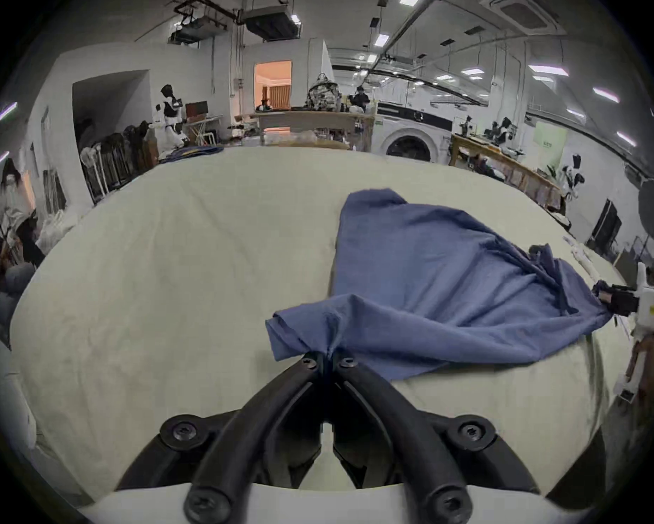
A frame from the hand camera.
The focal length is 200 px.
Of point (347, 128) and point (430, 293), the camera is closer to point (430, 293).
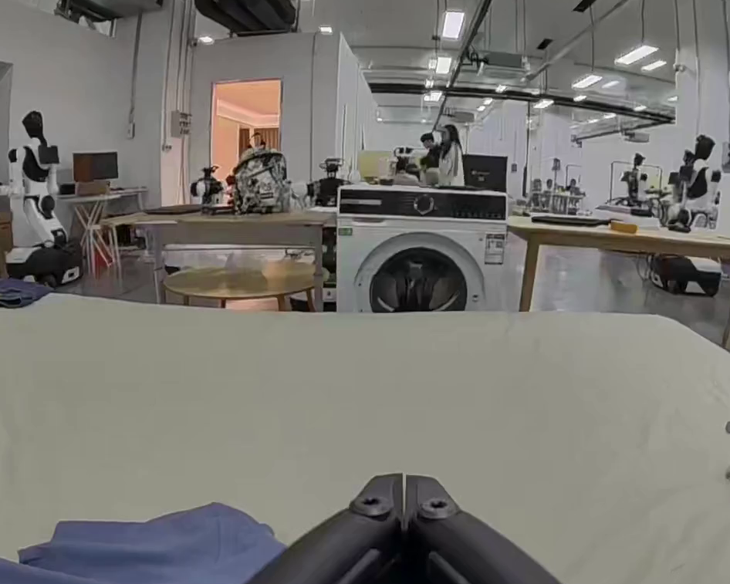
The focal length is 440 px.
Of point (94, 273) and point (148, 128), the camera is closer to point (94, 273).
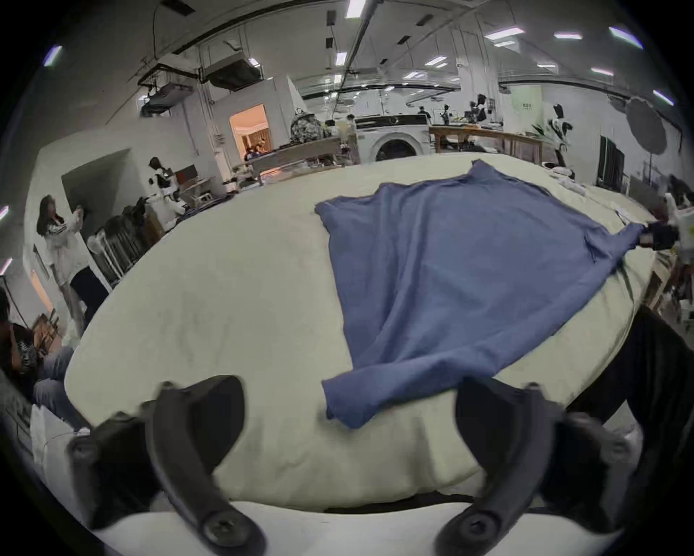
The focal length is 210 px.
Of point (237, 129) and point (421, 254), the camera is closer to point (421, 254).
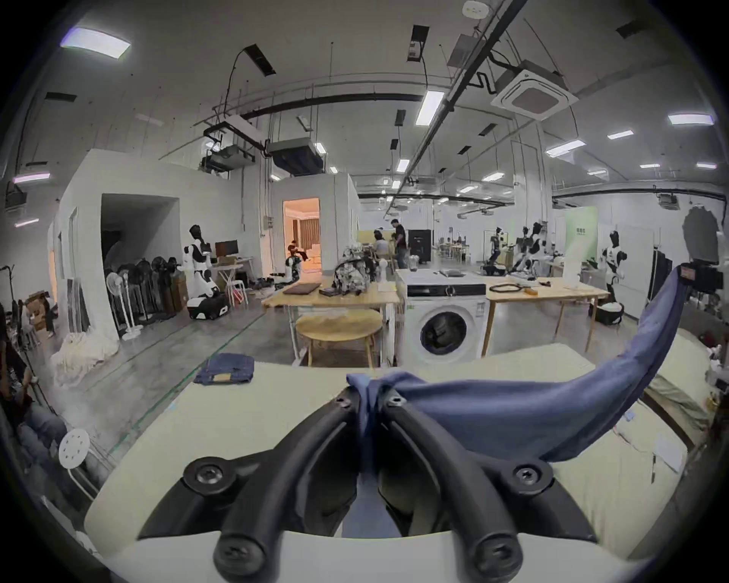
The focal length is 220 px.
Of point (244, 174) and point (332, 330), the camera is closer to point (332, 330).
